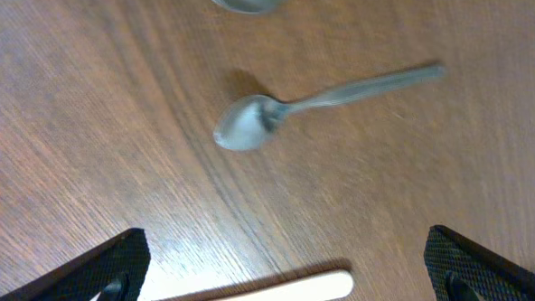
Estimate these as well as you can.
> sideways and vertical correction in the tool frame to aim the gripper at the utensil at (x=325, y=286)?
right: 0.027 m / down: 0.119 m
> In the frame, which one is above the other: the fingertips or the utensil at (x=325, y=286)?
the fingertips
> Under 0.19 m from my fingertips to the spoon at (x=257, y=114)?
yes
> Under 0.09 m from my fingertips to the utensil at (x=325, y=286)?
no
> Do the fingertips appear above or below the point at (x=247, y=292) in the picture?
above
